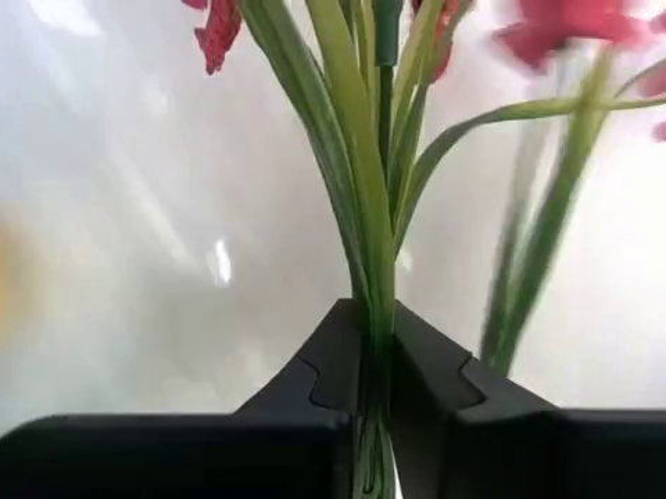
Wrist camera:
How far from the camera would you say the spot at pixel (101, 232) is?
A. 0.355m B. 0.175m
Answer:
B
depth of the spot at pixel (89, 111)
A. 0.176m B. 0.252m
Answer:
A
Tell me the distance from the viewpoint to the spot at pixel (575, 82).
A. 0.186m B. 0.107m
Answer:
A
